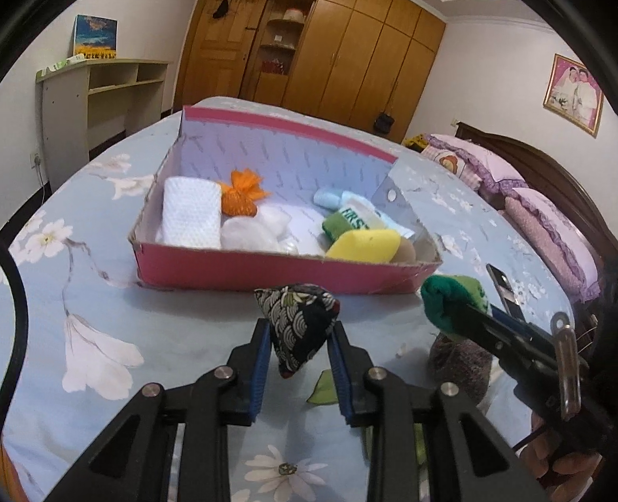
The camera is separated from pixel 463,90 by 175 centimetres.
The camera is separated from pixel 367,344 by 18 centimetres.
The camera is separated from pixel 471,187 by 110 centimetres.
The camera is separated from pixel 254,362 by 8 centimetres.
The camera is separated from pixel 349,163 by 30 centimetres.
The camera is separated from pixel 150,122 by 150 centimetres.
